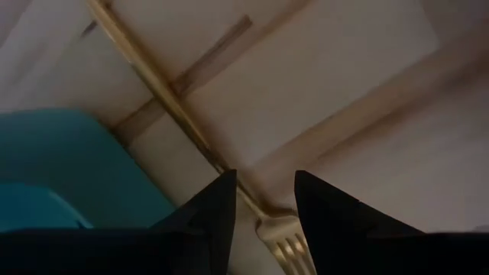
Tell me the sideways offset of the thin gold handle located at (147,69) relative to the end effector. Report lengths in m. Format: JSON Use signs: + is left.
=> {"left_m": 0.053}
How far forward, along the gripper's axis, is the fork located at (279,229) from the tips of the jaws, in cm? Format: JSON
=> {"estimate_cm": 1.4}
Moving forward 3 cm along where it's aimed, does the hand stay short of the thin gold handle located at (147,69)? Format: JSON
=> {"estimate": false}
